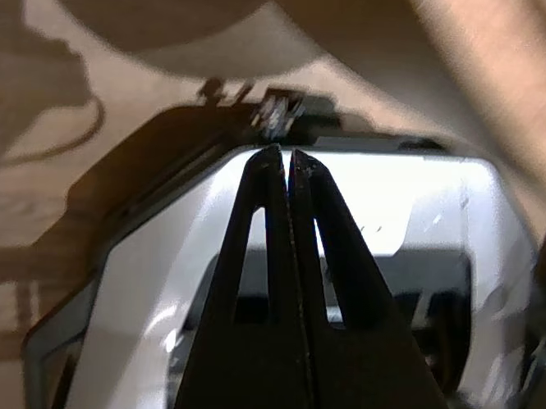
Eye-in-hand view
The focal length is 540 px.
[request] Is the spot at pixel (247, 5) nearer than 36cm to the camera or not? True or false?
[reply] false
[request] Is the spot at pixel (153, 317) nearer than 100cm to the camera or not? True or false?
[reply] true
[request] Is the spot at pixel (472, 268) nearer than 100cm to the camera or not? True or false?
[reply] true
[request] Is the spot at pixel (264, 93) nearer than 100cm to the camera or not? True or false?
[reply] true
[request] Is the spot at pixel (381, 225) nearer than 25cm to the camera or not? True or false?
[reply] false
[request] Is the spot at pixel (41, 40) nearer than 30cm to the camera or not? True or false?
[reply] false
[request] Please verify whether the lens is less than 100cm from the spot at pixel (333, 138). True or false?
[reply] true
